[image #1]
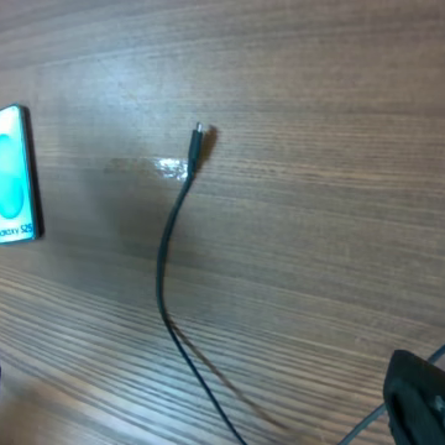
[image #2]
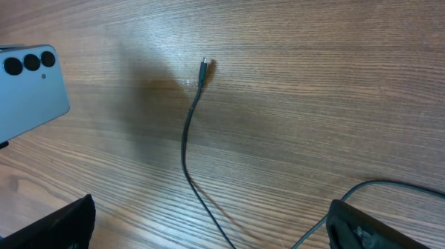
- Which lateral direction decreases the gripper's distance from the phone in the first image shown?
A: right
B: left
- B: left
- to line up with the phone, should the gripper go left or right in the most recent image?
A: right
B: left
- B: left
